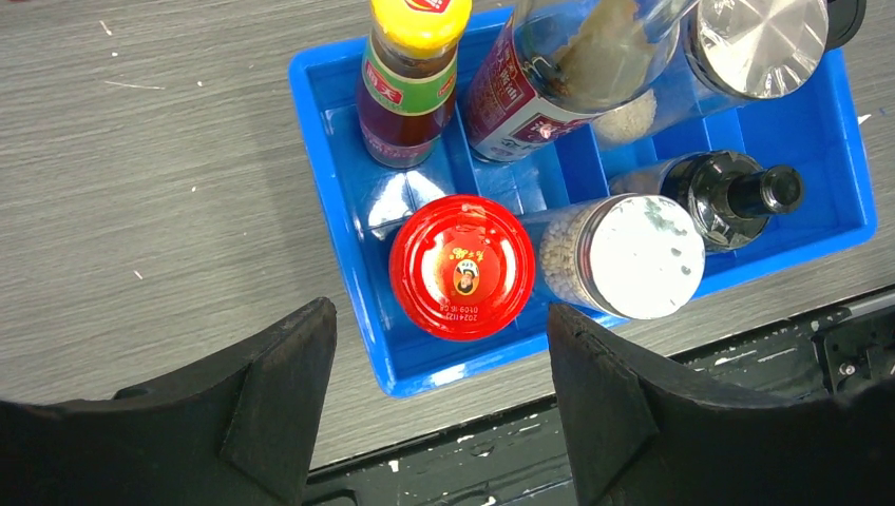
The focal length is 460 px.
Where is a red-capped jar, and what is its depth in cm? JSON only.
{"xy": [461, 260], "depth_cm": 20.2}
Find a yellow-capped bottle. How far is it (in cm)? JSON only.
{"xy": [408, 71], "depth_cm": 16.9}
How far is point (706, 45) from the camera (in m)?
0.199
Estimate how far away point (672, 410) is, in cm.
6.7
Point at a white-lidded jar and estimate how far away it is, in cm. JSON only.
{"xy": [620, 250], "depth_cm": 19.9}
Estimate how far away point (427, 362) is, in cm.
27.9
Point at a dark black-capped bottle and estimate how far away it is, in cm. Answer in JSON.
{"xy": [731, 194], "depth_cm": 23.9}
